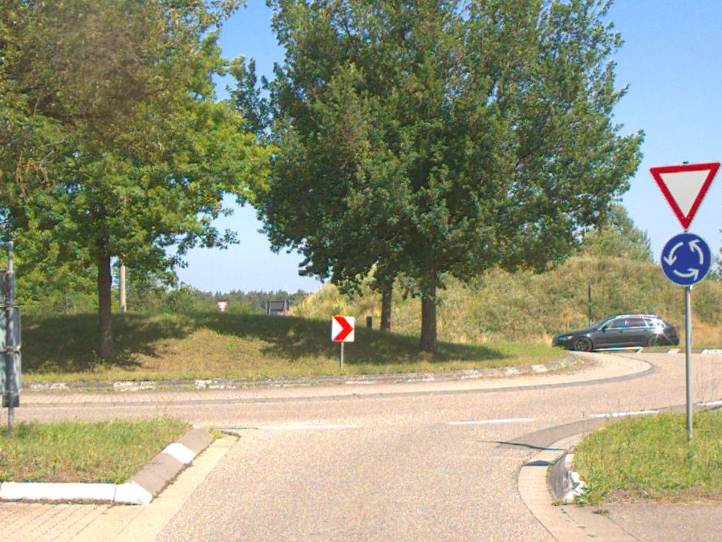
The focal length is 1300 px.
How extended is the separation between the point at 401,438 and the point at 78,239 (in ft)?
33.6

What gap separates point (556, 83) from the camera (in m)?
30.1

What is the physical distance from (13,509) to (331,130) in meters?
19.6

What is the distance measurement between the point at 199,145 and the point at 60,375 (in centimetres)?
514

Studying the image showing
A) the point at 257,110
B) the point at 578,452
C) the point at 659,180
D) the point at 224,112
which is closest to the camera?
the point at 578,452

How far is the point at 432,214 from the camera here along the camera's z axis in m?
28.2

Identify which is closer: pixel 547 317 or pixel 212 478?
pixel 212 478

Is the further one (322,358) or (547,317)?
(547,317)

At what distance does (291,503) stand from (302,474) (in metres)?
2.18

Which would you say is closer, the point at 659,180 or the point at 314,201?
the point at 659,180

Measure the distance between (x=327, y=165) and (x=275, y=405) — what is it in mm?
12599

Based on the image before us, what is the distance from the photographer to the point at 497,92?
29.5 metres

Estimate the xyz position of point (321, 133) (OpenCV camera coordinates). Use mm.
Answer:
(-984, -3209, 32084)

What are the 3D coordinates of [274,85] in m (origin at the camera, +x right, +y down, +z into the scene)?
(-2.22, -4.53, 33.56)

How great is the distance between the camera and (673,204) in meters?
15.1

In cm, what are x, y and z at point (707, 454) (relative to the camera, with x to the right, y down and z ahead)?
(368, 185, 1376)

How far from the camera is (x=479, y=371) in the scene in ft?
93.1

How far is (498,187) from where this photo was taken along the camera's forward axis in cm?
2819

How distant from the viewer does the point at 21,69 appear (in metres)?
11.7

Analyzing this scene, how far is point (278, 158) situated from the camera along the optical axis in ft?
102

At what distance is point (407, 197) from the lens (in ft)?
92.6

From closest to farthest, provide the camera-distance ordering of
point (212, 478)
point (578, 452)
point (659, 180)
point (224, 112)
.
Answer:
point (212, 478) < point (578, 452) < point (659, 180) < point (224, 112)

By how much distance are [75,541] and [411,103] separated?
24128 mm
